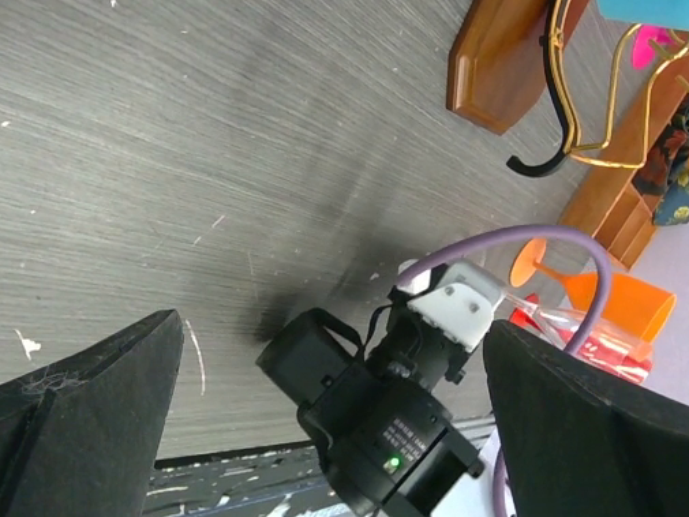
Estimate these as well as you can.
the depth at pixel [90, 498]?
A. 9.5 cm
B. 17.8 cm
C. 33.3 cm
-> A. 9.5 cm
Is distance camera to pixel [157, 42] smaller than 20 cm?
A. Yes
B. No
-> B. No
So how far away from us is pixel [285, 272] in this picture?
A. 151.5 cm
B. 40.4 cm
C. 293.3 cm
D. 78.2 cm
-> B. 40.4 cm
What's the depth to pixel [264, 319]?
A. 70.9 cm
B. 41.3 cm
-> B. 41.3 cm
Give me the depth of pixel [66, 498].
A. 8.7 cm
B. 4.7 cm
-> A. 8.7 cm
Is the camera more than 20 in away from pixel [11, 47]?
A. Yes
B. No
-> B. No
